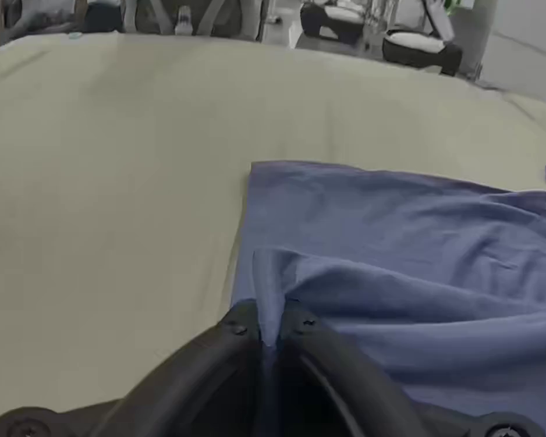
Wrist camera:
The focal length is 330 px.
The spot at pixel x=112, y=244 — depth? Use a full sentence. The spot at pixel x=112, y=244 lies at roughly 26 cm from the camera.
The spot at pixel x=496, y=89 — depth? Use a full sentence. The spot at pixel x=496, y=89 lies at roughly 85 cm from the camera.
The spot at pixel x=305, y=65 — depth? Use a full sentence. The spot at pixel x=305, y=65 lies at roughly 71 cm from the camera.
